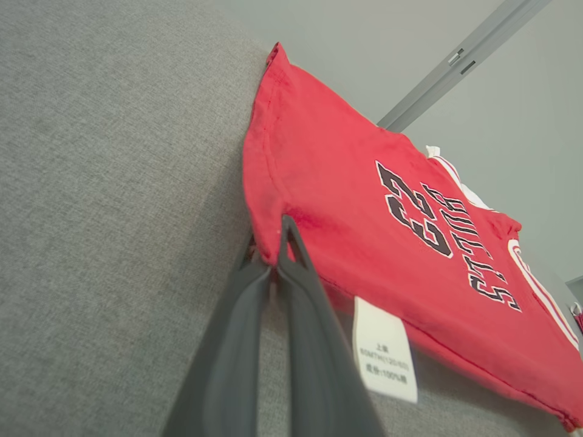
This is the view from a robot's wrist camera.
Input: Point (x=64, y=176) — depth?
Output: 122 mm
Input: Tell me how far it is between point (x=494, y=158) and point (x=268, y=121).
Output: 793 mm
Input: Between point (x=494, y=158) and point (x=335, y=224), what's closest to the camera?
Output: Point (x=335, y=224)
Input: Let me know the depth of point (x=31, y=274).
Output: 100 mm
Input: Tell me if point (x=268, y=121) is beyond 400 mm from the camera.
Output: Nope
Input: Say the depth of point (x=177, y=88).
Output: 195 mm
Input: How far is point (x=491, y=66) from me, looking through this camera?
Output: 642 mm
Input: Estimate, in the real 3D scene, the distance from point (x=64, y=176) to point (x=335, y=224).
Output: 147 mm
